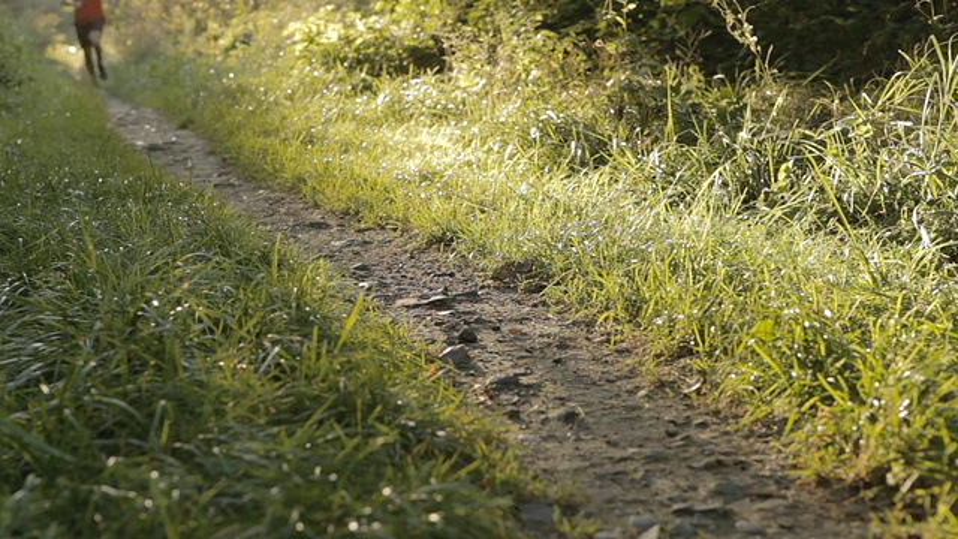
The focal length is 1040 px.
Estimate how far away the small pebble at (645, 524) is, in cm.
252.5
